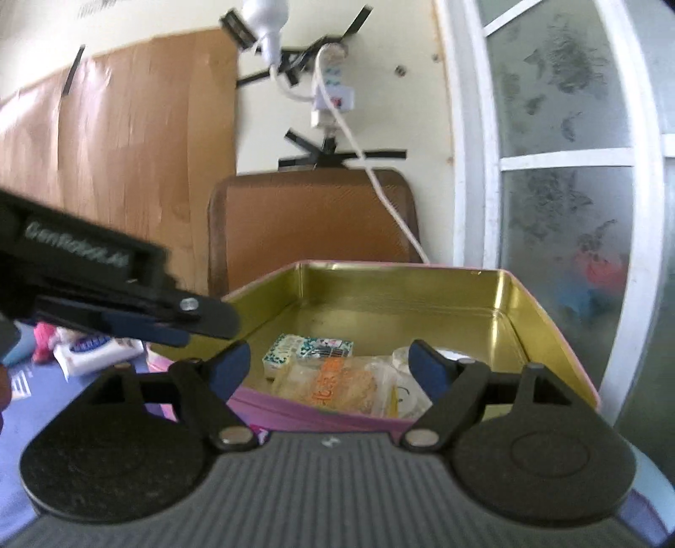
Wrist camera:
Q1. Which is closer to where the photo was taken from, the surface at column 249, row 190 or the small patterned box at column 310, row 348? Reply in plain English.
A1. It's the small patterned box at column 310, row 348.

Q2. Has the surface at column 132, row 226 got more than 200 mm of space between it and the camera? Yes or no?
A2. Yes.

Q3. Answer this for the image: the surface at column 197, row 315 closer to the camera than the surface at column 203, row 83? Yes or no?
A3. Yes.

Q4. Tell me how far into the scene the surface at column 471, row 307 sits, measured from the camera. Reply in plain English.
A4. About 401 mm from the camera.

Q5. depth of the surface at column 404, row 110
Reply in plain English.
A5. 530 mm, roughly.

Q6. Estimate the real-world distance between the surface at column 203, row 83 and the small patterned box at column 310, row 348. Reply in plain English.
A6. approx 494 mm

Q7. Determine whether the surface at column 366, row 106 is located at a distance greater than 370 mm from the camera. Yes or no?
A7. Yes.

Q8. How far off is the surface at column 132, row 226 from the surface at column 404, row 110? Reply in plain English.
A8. Close to 559 mm.

